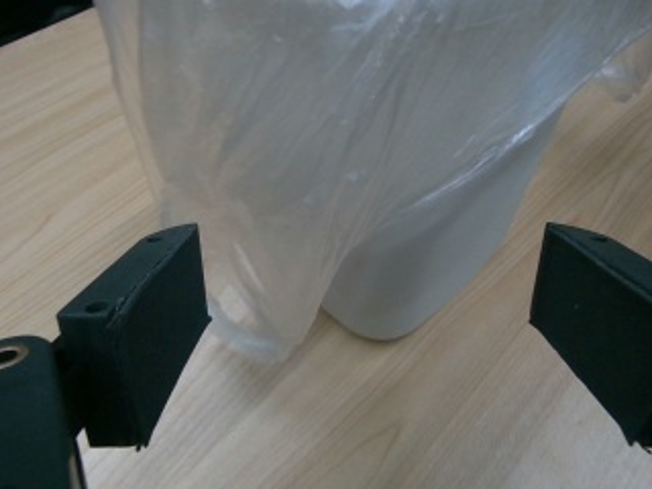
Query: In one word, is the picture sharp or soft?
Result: Soft
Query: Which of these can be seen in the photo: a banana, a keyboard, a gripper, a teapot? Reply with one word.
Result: Gripper
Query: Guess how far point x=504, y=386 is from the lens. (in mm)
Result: 184 mm
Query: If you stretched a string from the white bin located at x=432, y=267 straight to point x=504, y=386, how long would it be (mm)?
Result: 61 mm
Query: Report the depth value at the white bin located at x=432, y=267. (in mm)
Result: 173 mm
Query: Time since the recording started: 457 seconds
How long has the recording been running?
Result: 457 seconds
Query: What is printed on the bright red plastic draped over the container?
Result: The plastic isn't red; it is clear, and no printing can be seen on it.
